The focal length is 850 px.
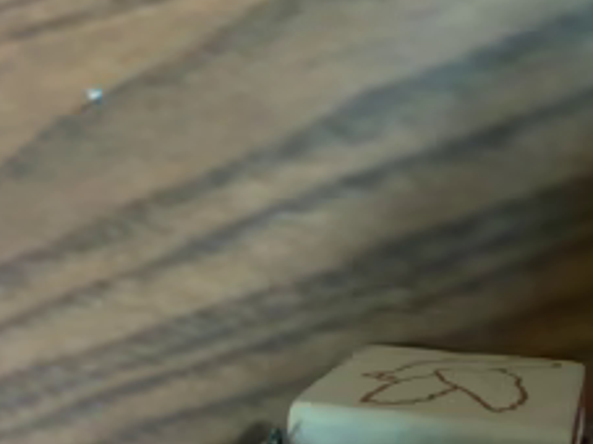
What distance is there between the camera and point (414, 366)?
10.7 centimetres

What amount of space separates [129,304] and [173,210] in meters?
0.017

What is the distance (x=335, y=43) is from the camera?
0.121m

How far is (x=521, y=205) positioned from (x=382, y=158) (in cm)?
2.1

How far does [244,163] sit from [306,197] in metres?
0.011

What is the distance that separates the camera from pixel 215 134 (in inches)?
5.13

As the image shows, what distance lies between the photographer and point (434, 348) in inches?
4.65

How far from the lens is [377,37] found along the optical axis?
0.388 ft

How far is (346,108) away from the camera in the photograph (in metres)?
0.121

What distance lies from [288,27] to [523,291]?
51mm

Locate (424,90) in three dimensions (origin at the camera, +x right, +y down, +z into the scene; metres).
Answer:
(0.018, -0.018, 0.116)

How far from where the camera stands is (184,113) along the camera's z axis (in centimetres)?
13.2

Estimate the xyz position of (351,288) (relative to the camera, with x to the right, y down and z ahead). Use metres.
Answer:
(0.008, 0.009, 0.123)

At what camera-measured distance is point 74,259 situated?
143 millimetres

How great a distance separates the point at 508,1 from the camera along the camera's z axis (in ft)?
0.360

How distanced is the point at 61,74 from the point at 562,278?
8.5 centimetres

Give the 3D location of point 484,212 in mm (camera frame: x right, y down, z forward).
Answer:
(26, -1, 114)
